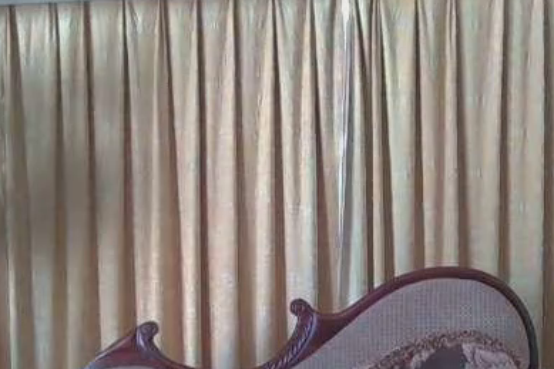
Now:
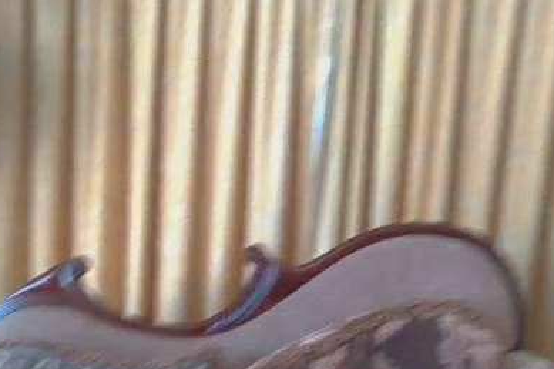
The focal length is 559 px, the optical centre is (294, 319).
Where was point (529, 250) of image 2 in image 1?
[538, 282]
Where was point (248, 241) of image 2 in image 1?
[288, 297]
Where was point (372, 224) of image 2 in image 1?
[395, 273]
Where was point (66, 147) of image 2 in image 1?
[126, 230]
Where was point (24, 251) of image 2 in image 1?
[95, 323]
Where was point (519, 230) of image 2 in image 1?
[526, 266]
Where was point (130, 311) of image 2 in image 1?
[190, 365]
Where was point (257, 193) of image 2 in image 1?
[292, 254]
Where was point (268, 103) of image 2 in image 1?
[295, 178]
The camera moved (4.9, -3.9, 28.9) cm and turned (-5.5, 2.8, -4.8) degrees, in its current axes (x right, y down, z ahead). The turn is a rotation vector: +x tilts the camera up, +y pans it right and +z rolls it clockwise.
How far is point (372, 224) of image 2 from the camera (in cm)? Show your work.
In image 1: (395, 273)
Lens distortion: small
With the camera's turn undone = (395, 273) rotated by (5.5, -2.8, 4.8) degrees = (374, 227)
Disparity in y = 227 - 224 = 3 px, too small to triangulate
Depth ≈ 217.4 cm
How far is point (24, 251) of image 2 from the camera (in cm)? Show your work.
In image 1: (95, 323)
Lens distortion: small
With the camera's turn undone = (95, 323) rotated by (5.5, -2.8, 4.8) degrees = (65, 251)
Disparity in x = 65 - 24 = 41 px
Pixels from centre = 65 - 294 = -229 px
Depth = (focal length · move right - pixels from centre · move ahead) / disparity = (559 · 4.9 - (-229) · 28.9) / 41 = (2739.1 - (-6618.1)) / 41 = 9357.2 / 41 = 228.2 cm
